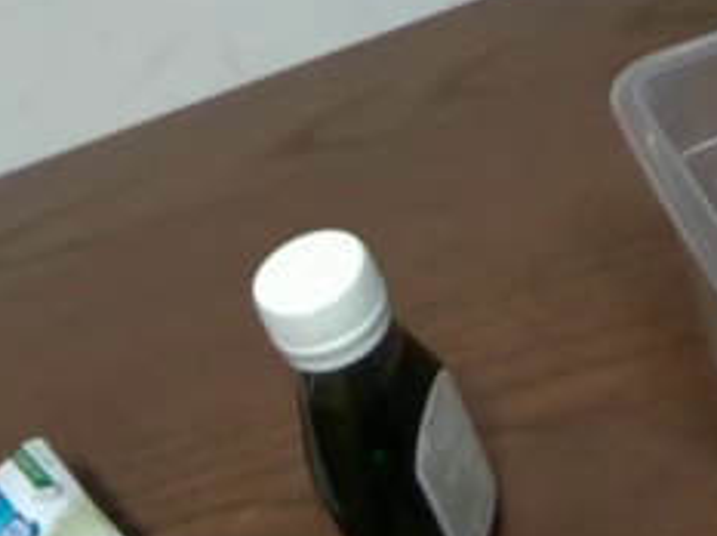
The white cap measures 2.9 centimeters across.
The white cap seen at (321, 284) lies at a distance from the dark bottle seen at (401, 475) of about 5.6 centimeters.
